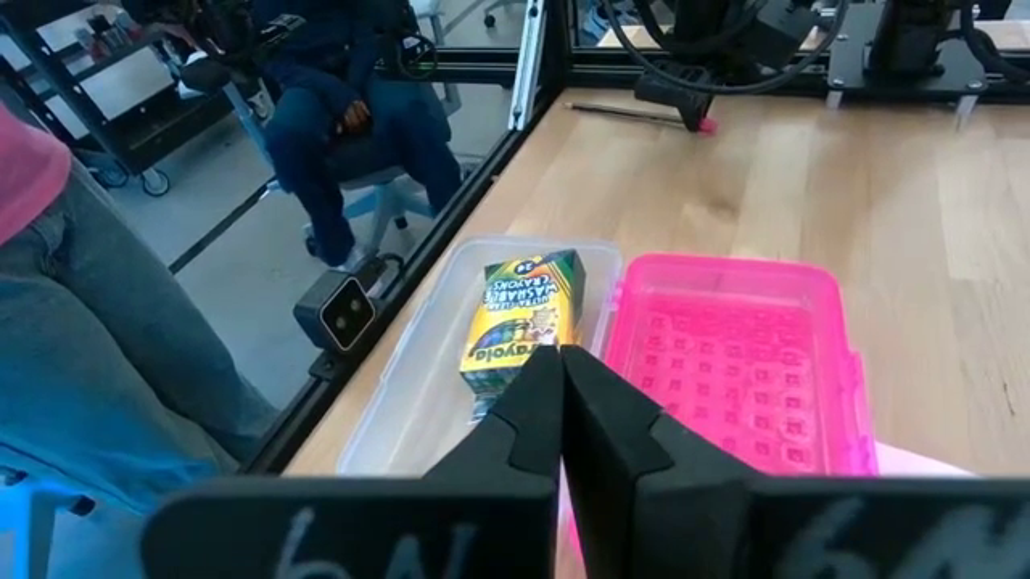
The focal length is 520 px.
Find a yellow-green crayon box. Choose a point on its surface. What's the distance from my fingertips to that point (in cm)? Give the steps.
Where the fingertips would meet: pixel (560, 377), depth ≈ 10.9 cm
Yellow-green crayon box: pixel (531, 306), depth ≈ 34.3 cm
Ahead = object depth − fingertip depth = 34.3 − 10.9 = 23.4 cm
Right of the fingertips ≈ 0.4 cm
Down from the fingertips ≈ -0.7 cm
Distance = √(ahead² + right² + down²) = √(23.4² + 0.4² + (-0.7)²) = 23.4 cm
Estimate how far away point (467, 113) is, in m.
2.22
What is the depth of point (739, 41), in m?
0.45
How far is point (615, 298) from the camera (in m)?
0.36
